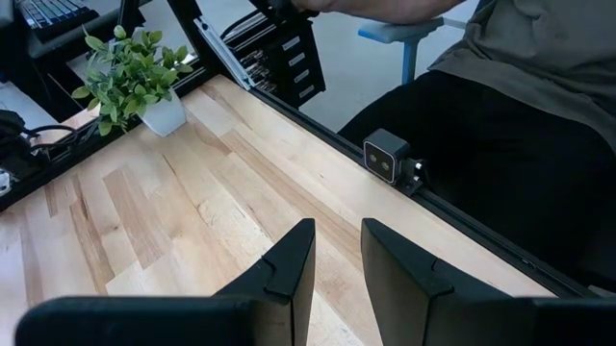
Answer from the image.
how far between the surface at x=329, y=223 and the surface at x=560, y=206
I need it in centimetres. A rough figure will do. Reply in plain English.
About 38 cm apart.

Not the pixel distance, the real one: how far is the surface at x=420, y=304 from the surface at x=506, y=282? I need it in centimetres. A rough figure will do. Reply in plain English.
The distance is about 26 cm.

Say the depth of the surface at x=420, y=304. I need it in centimetres. A rough figure will do. Reply in plain English.
Somewhere near 6 cm.

Of the two, the surface at x=329, y=223 and the surface at x=506, y=282, which one is farther back? Reply in plain English.
It's the surface at x=329, y=223.

Let me know the depth of the surface at x=541, y=139. I need it in centimetres. A rough figure will do. Reply in plain English.
The camera is 52 cm from the surface at x=541, y=139.

